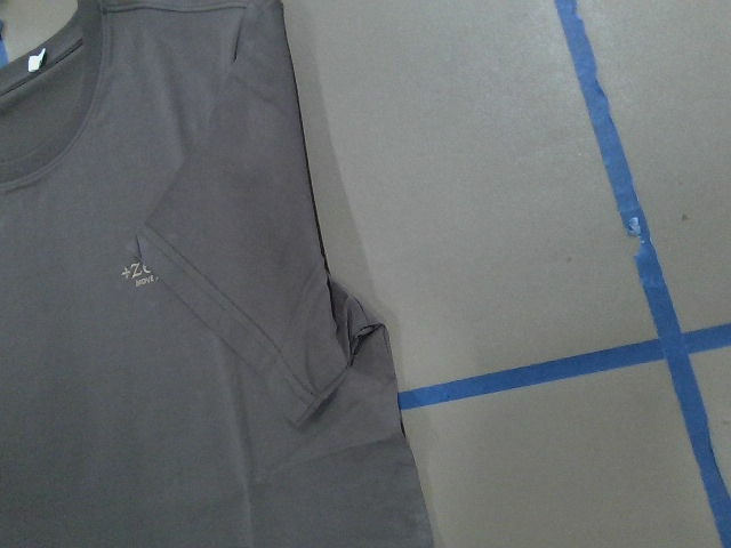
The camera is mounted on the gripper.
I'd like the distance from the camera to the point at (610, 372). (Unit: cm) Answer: It's roughly 25.8 centimeters from the lens.
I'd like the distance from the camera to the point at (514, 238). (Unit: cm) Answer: It's roughly 27.8 centimeters from the lens.
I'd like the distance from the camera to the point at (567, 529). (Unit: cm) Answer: It's roughly 26.0 centimeters from the lens.
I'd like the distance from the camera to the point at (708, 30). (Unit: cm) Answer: It's roughly 25.4 centimeters from the lens.
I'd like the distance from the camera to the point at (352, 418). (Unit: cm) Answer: It's roughly 30.0 centimeters from the lens.
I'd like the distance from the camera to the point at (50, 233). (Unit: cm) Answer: It's roughly 38.6 centimeters from the lens.
